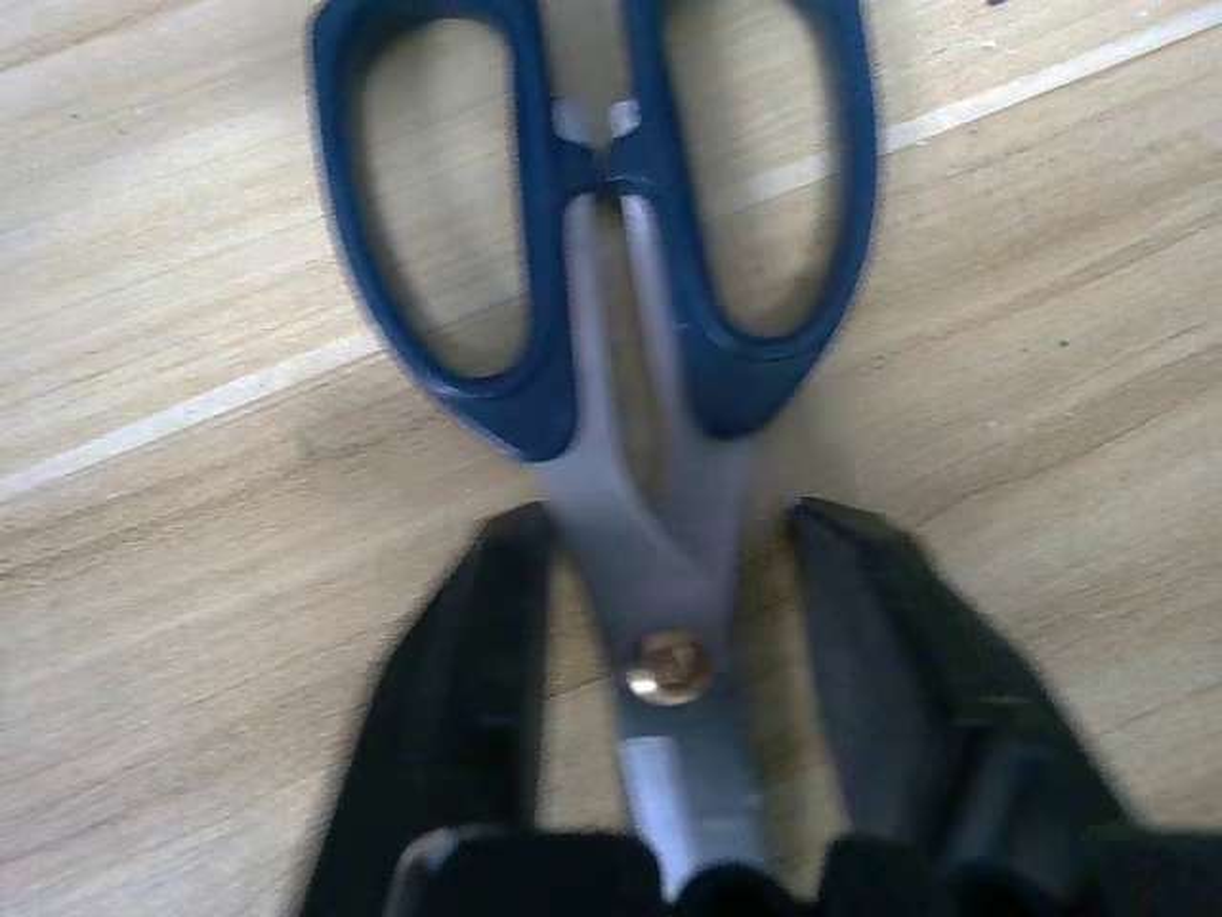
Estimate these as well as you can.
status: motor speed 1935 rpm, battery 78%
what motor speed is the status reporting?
The motor speed is reported as 1935 rpm.
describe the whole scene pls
A pair of scissors with blue handles lies on a light wood-grain surface, handles toward the top of the frame. Two black gripper fingers come in from the bottom, one on each side of the blades. The image is a bit blurry, and a pale line runs diagonally across the surface.
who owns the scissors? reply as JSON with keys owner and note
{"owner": null, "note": "can't tell who owns them from the photo"}
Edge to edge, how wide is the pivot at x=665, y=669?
Approx. 1.1 cm
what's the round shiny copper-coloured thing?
The scissors' pivot screw or rivet
